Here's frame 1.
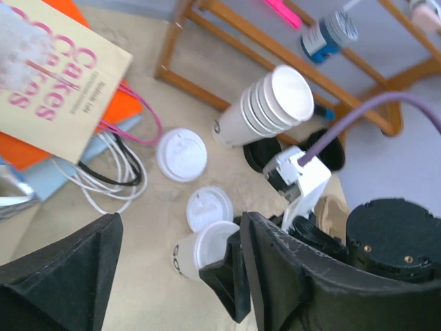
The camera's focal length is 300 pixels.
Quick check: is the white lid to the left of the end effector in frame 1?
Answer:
no
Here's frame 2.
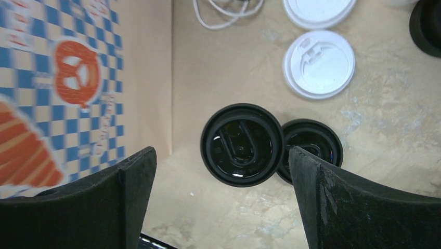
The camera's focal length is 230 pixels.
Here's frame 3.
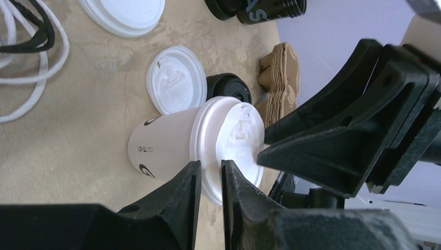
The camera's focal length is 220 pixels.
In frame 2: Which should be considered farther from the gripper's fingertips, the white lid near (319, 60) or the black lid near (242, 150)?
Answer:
the white lid
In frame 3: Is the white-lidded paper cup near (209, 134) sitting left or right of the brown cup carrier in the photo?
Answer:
left
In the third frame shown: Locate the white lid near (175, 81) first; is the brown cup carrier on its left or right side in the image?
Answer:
right
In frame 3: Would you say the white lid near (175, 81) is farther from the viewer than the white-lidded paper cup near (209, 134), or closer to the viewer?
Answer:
farther
